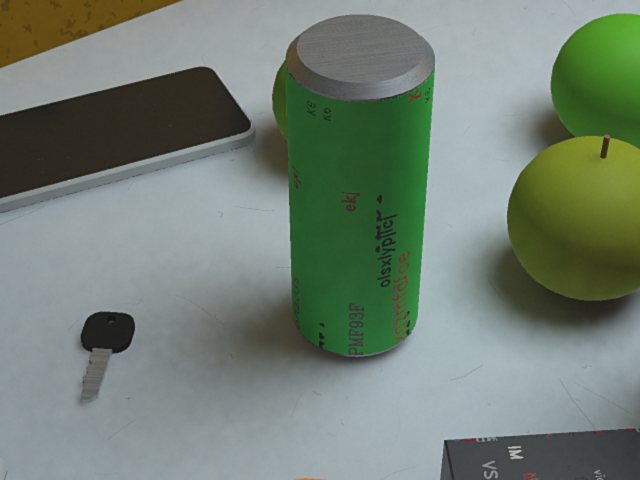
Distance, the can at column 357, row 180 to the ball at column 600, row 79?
0.181 meters
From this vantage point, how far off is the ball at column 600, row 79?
0.551 meters
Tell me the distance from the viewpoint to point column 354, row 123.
0.408 meters
